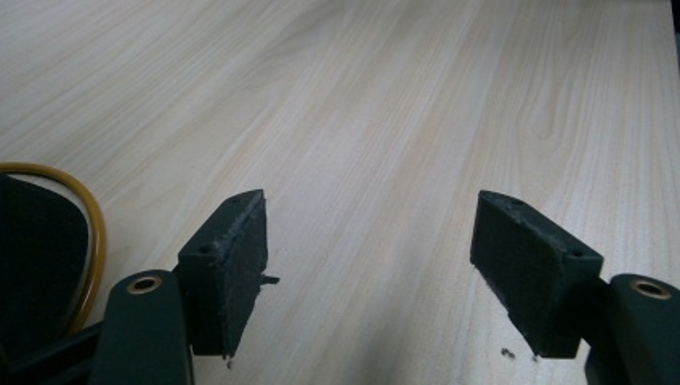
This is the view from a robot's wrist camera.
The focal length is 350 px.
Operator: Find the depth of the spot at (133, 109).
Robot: 8.8 inches
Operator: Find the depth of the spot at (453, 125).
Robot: 8.0 inches
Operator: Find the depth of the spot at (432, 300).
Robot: 5.7 inches
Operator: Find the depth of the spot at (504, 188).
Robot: 7.0 inches
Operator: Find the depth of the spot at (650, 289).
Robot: 2.5 inches
